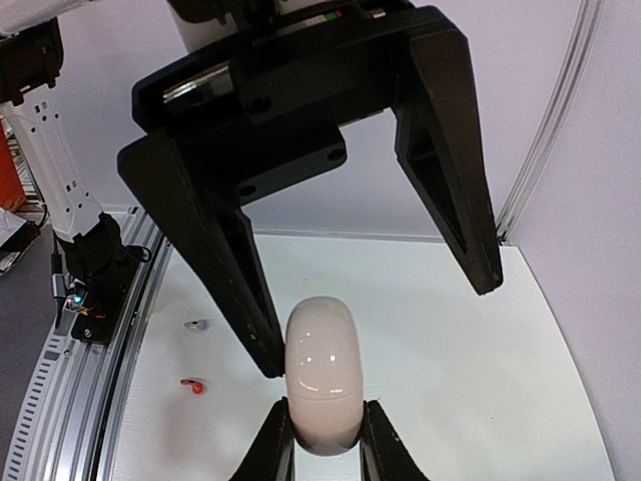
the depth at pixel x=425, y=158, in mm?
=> around 125 millimetres
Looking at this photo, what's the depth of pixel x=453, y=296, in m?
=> around 0.551 metres
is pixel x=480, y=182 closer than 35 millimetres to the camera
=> no
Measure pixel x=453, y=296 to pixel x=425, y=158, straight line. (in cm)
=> around 48.2 centimetres
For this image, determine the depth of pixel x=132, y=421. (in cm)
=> around 34.3 centimetres
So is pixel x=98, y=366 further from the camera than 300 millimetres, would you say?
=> yes
